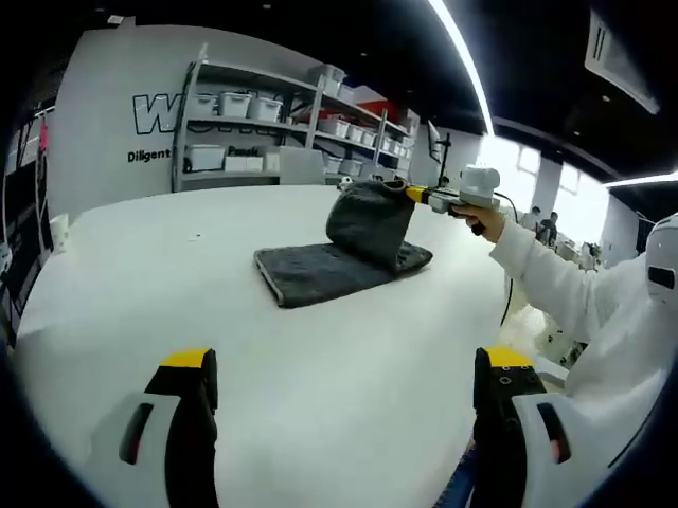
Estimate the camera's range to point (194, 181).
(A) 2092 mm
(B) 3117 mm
(A) 2092 mm
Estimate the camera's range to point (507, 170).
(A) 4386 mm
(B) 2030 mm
(A) 4386 mm
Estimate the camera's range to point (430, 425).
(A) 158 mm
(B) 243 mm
(A) 158 mm
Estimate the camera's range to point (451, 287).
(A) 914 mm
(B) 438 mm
(B) 438 mm
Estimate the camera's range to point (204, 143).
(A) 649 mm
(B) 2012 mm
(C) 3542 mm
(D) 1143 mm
(B) 2012 mm
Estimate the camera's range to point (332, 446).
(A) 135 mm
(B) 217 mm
(A) 135 mm
